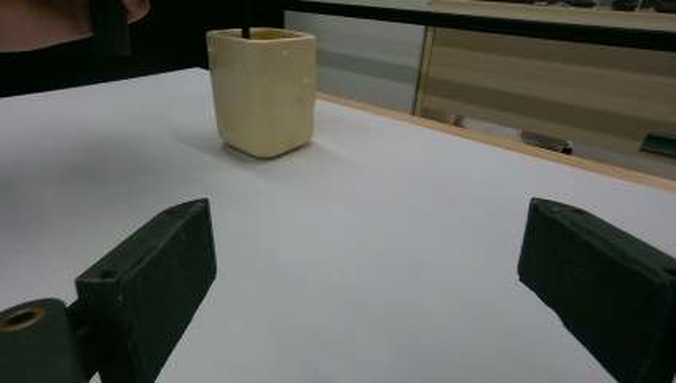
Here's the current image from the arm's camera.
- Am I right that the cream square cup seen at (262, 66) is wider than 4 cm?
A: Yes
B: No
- A
